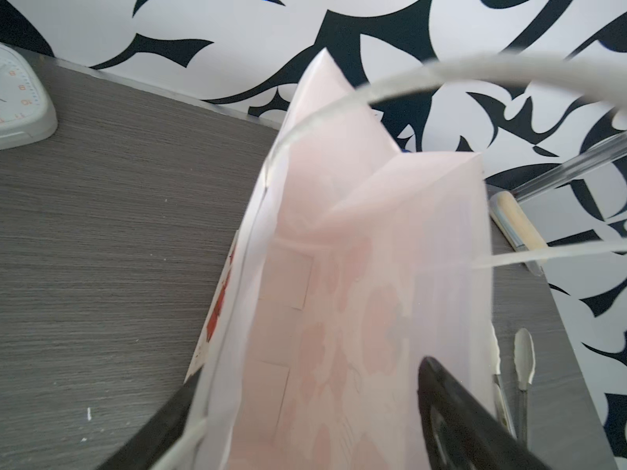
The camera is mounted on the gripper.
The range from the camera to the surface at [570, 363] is 55.9 cm.
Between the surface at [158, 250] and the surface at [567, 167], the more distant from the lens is the surface at [567, 167].
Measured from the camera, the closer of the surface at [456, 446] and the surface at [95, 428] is the surface at [456, 446].
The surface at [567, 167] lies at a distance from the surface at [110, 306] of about 95.7 cm.
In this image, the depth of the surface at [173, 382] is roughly 28.1 cm.
